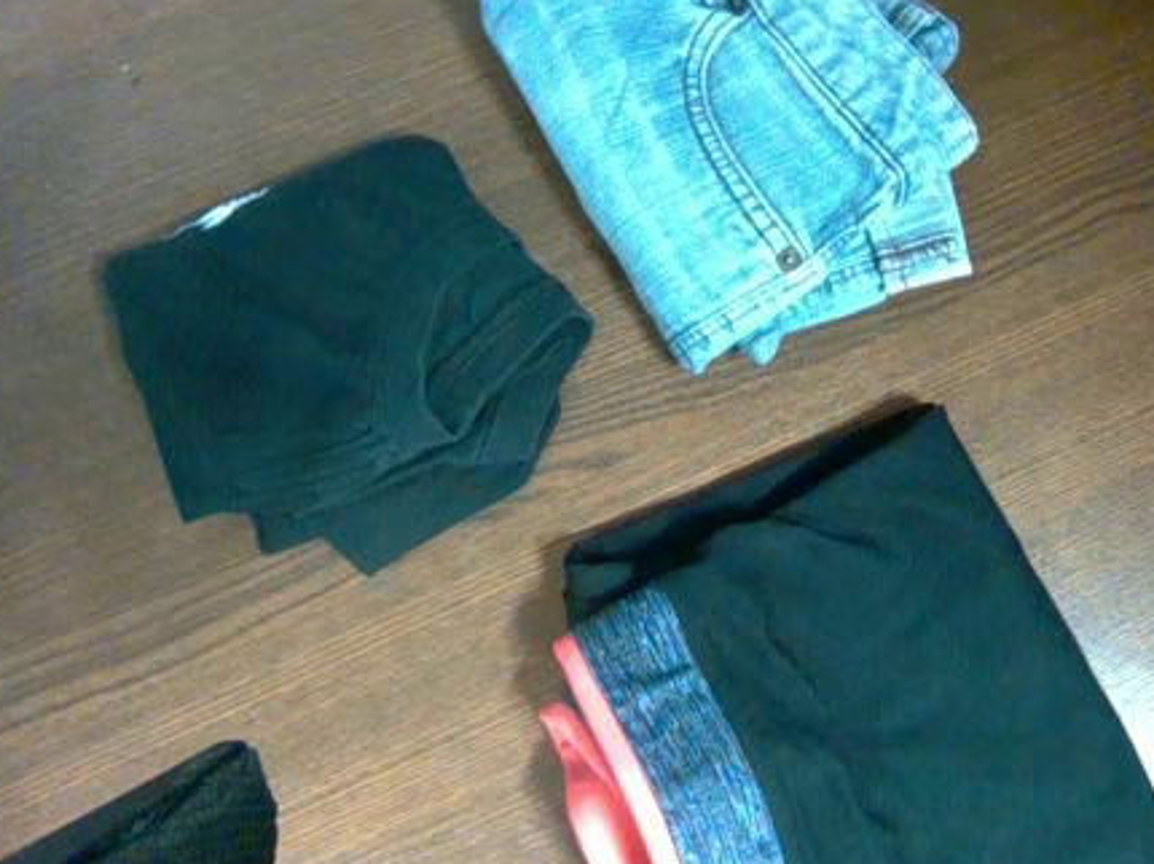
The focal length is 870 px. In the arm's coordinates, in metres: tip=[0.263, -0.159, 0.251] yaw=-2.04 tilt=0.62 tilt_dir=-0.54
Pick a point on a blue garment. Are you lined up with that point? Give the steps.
Blue garment: at (758, 127)
Where the gripper would land if lowered straight down: (651, 689)
Offset right in the picture ≈ 0.039 m
Offset up in the picture ≈ 0.221 m
Picture right, in the arm's axes = (cos(yaw), sin(yaw)) = (cos(-2.04), sin(-2.04)) = (-0.452, -0.892)
Picture up, in the arm's axes = (-sin(yaw), cos(yaw)) = (0.892, -0.452)
Move = offset right * picture right + offset up * picture up = 0.039 * (-0.452, -0.892) + 0.221 * (0.892, -0.452) = (0.180, -0.135) m
New position = tip + move = (0.263, -0.159) + (0.180, -0.135) = (0.443, -0.294) m
Length of the move = sqrt(0.180^2 + (-0.135)^2) = 0.225 m
Lined up (within 0.02 m)? 0.225 >= 0.02, so no
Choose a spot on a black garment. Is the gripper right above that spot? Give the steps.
Black garment: at (352, 331)
Where the gripper would land if lowered straight down: (651, 689)
Offset right in the picture ≈ -0.117 m
Offset up in the picture ≈ 0.134 m
Picture right, in the arm's axes = (cos(yaw), sin(yaw)) = (cos(-2.04), sin(-2.04)) = (-0.452, -0.892)
Picture up, in the arm's axes = (-sin(yaw), cos(yaw)) = (0.892, -0.452)
Move = offset right * picture right + offset up * picture up = -0.117 * (-0.452, -0.892) + 0.134 * (0.892, -0.452) = (0.172, 0.044) m
New position = tip + move = (0.263, -0.159) + (0.172, 0.044) = (0.435, -0.115) m
Length of the move = sqrt(0.172^2 + 0.044^2) = 0.178 m
Lined up (within 0.02 m)? 0.178 >= 0.02, so no
